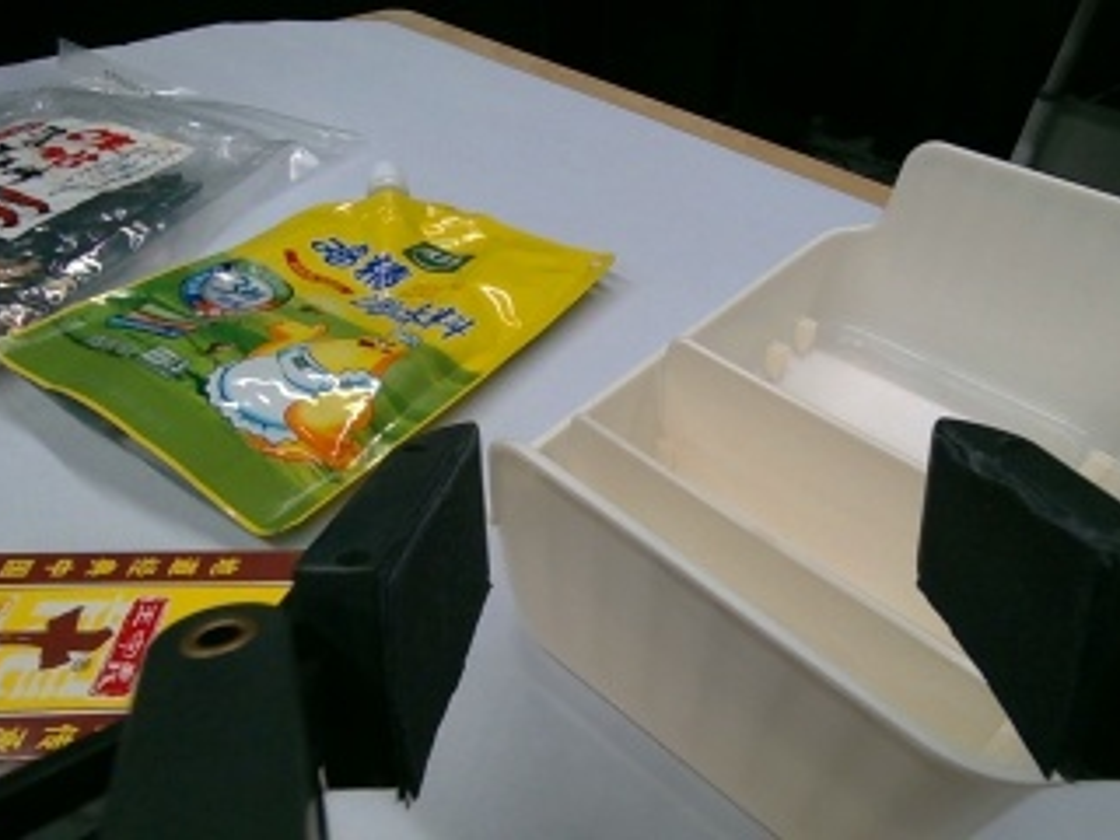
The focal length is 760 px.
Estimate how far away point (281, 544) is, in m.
0.245
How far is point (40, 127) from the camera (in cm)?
40.2
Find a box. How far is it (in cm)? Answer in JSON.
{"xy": [1030, 306], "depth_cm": 30.1}
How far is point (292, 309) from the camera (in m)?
0.310
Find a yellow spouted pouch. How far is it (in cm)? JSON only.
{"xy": [278, 358], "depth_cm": 27.9}
